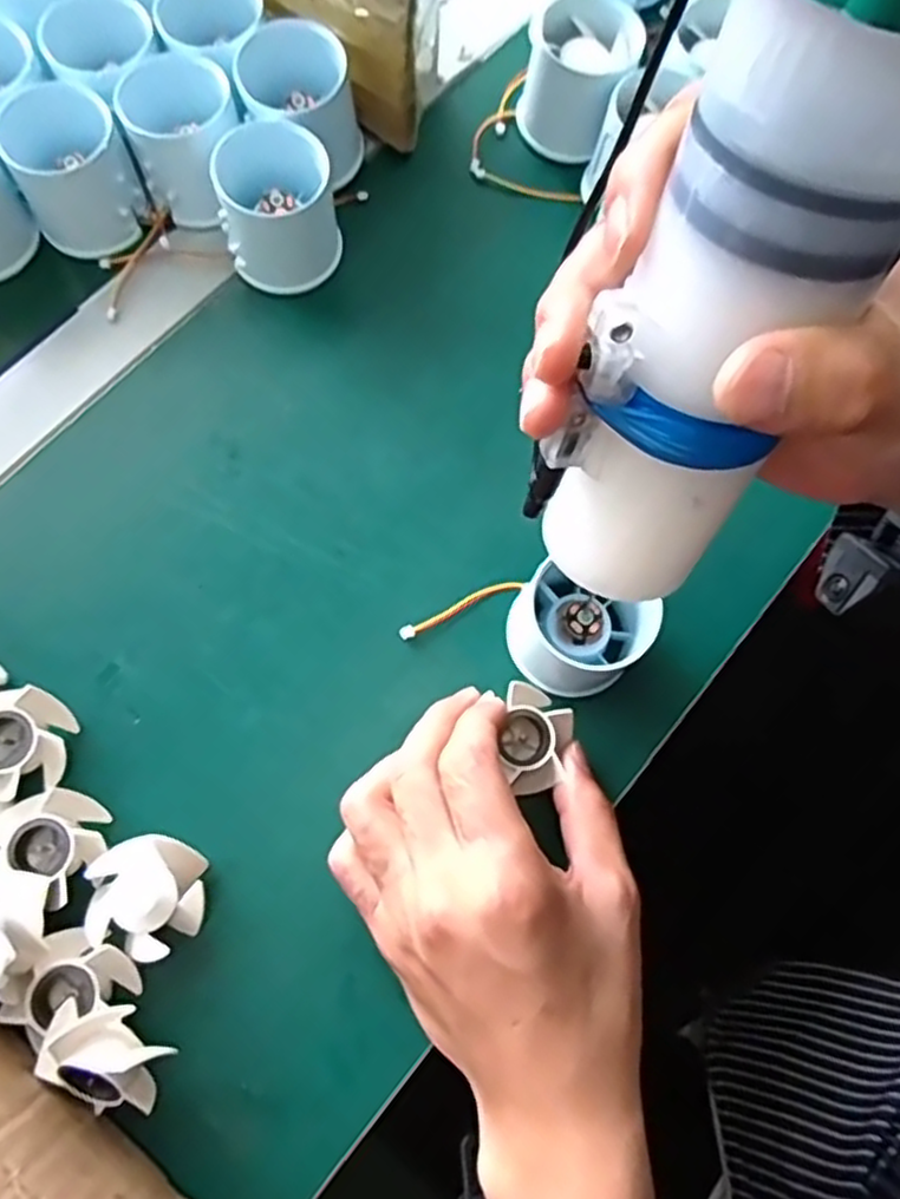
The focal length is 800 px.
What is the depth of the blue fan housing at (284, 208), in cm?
37.4
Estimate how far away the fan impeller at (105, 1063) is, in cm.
28.1
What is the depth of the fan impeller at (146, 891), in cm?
30.5
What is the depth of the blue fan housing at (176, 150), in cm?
38.0
